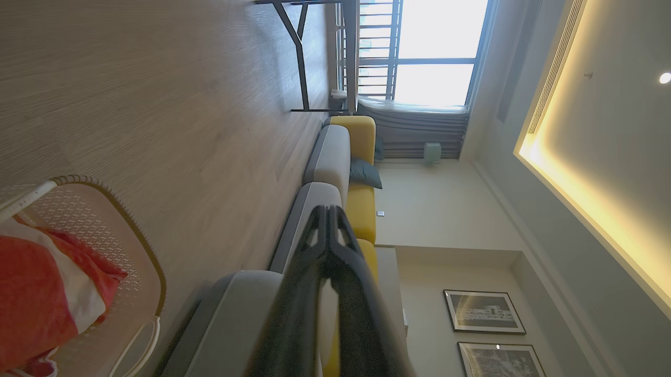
For this image, determine the depth of the basket at pixel (x=141, y=256). (in feet) Digits only.
Answer:
1.4
Quick one: depth of the spot at pixel (x=103, y=210), in feet? Digits only.
Answer:
1.2
Find the distance between the spot at pixel (x=486, y=73) and the camera. (in feet) Digits only.
Answer:
10.3
How far back from the lens is the spot at pixel (x=61, y=72), in feet? Digits only.
Answer:
1.4
The spot at pixel (x=456, y=92) is how far from the camera, in feet? Digits only.
Answer:
11.8
Is the spot at pixel (x=371, y=104) set back farther from the camera than the spot at pixel (x=370, y=175)?
Answer:
Yes.
